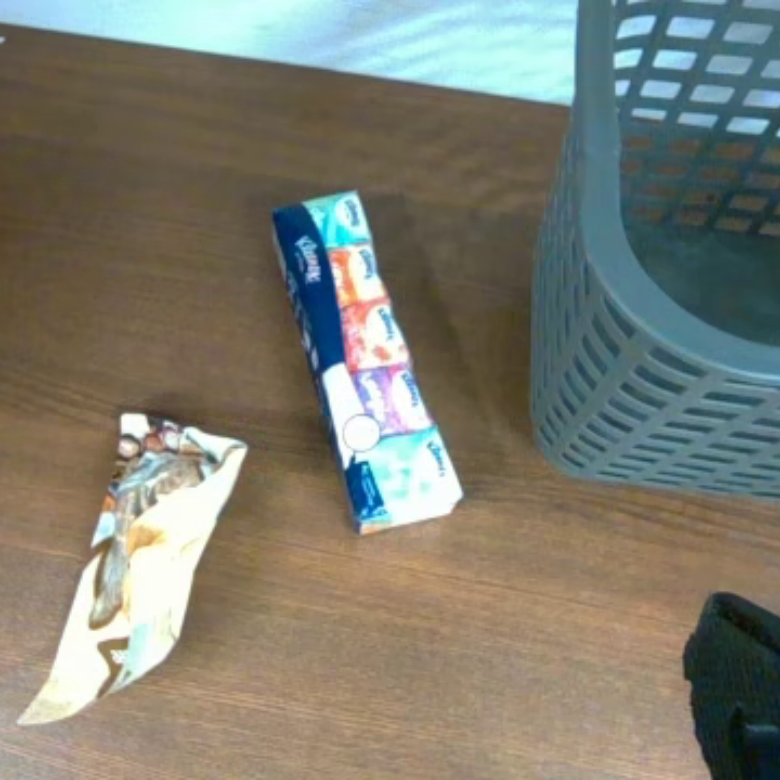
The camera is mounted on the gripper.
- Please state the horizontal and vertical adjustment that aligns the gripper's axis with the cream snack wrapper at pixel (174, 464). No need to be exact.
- Left by 11 centimetres, down by 18 centimetres
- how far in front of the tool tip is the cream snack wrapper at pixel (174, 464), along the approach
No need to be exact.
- Roughly 34 centimetres
